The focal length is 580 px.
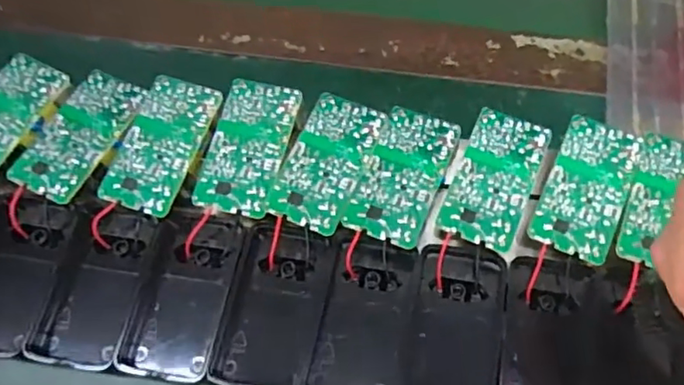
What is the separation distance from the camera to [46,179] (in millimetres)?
316

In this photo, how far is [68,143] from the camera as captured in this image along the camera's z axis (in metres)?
0.32

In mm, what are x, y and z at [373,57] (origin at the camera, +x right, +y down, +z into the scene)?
(24, -98, 422)

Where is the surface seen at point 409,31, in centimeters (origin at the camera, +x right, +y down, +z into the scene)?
(5.1, -12.0, 43.1)

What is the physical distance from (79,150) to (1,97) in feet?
0.19

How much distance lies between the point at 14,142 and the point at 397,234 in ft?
0.69

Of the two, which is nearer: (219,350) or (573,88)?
(219,350)

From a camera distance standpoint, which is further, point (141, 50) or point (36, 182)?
point (141, 50)

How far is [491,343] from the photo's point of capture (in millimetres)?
290

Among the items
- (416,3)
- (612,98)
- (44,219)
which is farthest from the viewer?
(416,3)

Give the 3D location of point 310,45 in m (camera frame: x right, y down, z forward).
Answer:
(-0.022, -0.108, 0.431)

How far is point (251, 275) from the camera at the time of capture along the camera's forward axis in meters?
0.31

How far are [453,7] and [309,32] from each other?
0.11 meters

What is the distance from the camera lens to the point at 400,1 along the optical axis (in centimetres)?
44.8

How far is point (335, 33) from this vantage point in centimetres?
43.5

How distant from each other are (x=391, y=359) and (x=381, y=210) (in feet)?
0.24

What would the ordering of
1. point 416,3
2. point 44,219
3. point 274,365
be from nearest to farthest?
point 274,365, point 44,219, point 416,3

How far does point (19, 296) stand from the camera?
1.039 feet

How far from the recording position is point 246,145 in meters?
0.32

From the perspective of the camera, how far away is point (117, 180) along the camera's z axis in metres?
0.32

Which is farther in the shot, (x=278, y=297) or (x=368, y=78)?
(x=368, y=78)

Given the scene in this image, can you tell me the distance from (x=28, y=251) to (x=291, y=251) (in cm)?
13.6

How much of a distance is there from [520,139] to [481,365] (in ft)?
0.39
